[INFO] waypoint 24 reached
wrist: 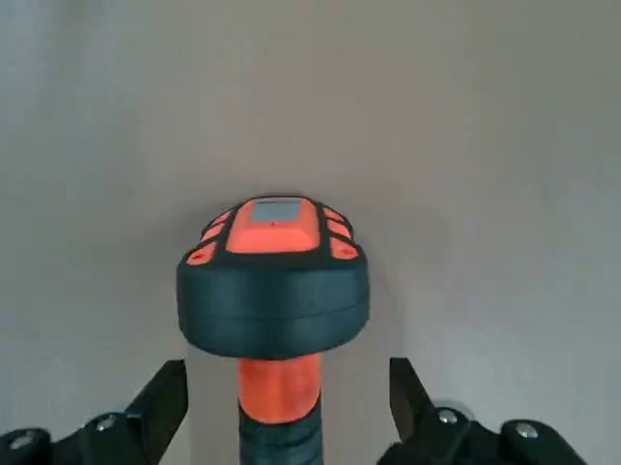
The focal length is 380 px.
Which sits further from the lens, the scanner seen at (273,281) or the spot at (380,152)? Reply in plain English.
the spot at (380,152)
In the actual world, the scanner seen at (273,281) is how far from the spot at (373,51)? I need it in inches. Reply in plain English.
Looks like 6.2 inches.
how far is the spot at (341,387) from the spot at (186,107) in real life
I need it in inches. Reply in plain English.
It comes to 6.7 inches.
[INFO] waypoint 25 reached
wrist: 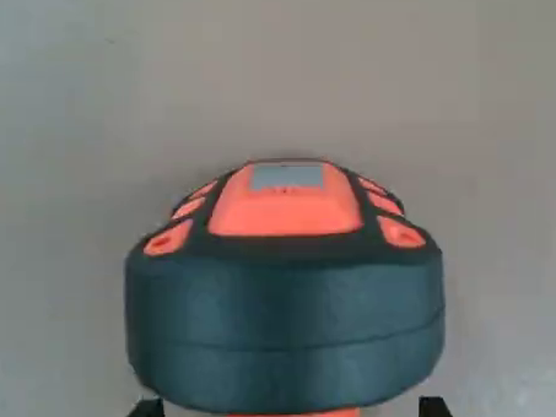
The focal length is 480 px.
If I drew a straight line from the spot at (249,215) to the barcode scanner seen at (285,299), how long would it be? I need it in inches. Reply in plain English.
About 1.1 inches apart.
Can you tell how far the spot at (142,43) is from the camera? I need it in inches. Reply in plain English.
Depth: 7.0 inches.
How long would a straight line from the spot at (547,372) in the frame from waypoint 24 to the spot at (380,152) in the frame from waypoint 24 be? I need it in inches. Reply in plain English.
They're about 5.8 inches apart.
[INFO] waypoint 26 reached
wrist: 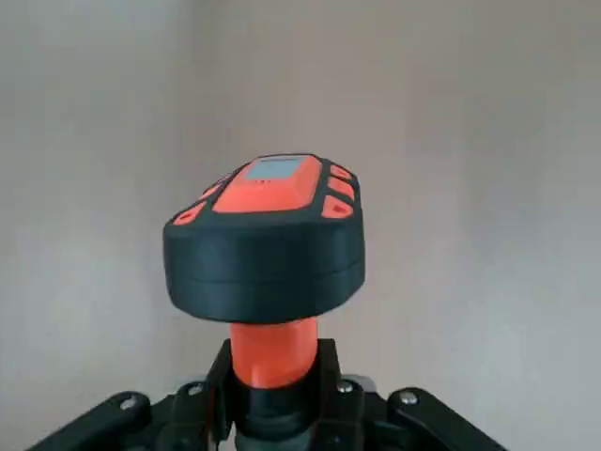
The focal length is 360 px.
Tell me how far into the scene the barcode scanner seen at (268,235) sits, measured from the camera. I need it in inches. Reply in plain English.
It's 4.1 inches away.
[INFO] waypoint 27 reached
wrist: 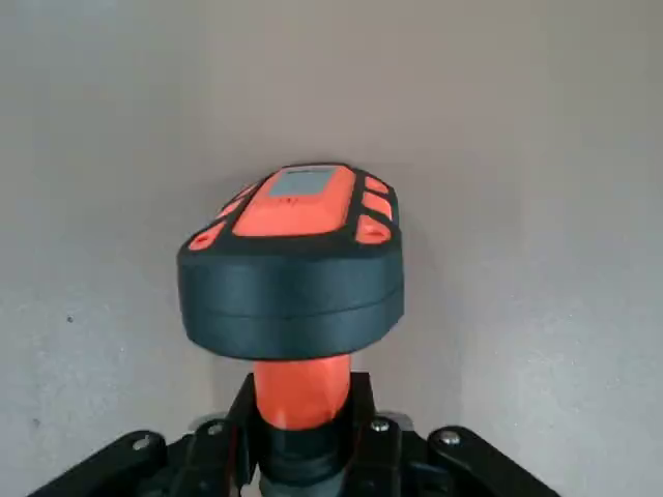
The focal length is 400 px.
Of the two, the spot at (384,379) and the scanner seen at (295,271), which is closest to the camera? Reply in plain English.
The scanner seen at (295,271), it seems.
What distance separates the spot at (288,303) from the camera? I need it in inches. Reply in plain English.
4.1 inches from the camera.
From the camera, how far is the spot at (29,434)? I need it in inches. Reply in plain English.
The spot at (29,434) sits about 7.9 inches away.
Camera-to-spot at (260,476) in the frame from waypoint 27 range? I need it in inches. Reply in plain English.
It's roughly 5.1 inches from the lens.
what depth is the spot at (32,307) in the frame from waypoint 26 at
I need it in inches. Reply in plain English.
Roughly 14.3 inches from the viewpoint.
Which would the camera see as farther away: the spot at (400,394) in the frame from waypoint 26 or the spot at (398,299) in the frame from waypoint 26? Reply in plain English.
The spot at (398,299) in the frame from waypoint 26, I'd say.
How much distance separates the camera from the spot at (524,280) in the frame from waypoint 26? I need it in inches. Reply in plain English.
The spot at (524,280) in the frame from waypoint 26 sits about 12.8 inches away.
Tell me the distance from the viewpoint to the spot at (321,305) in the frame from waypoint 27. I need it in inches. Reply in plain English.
It's about 4.1 inches away.
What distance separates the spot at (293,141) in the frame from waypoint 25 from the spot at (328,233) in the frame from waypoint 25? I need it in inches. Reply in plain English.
It's about 3.0 inches.
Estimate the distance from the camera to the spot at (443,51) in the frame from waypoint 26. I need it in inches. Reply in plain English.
It's roughly 12.2 inches from the lens.
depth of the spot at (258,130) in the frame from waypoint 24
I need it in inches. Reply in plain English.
The depth is 8.0 inches.
